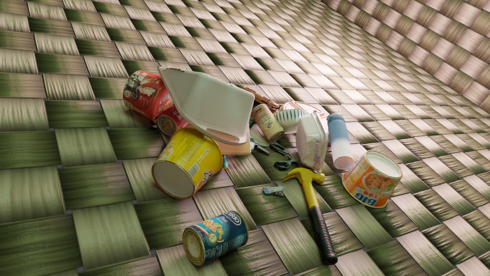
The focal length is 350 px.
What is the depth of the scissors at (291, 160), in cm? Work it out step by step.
Edges: (273, 142), (301, 164)
Actual size parallel to the image plane ≈ 10.8 cm
Size in pixels = sqrt((301 - 273)^2 + (164 - 142)^2) = 36 px
Distance from the camera = focal length * actual size / size in pixels = 350 * 10.8 / 36 = 105.0 cm
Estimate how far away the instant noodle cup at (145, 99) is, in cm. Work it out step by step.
Edges: (127, 79), (173, 105)
Actual size parallel to the image plane ≈ 14.3 cm
Size in pixels = sqrt((173 - 127)^2 + (105 - 79)^2) = 53 px
Distance from the camera = focal length * actual size / size in pixels = 350 * 14.3 / 53 = 94.4 cm
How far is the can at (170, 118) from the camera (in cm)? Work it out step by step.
Edges: (160, 130), (180, 114)
Actual size parallel to the image plane ≈ 6.9 cm
Size in pixels = sqrt((180 - 160)^2 + (130 - 114)^2) = 26 px
Distance from the camera = focal length * actual size / size in pixels = 350 * 6.9 / 26 = 92.9 cm
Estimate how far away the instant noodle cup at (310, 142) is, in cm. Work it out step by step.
Edges: (316, 111), (309, 168)
Actual size parallel to the image plane ≈ 17.0 cm
Size in pixels = sqrt((316 - 309)^2 + (168 - 111)^2) = 57 px
Distance from the camera = focal length * actual size / size in pixels = 350 * 17.0 / 57 = 104.4 cm
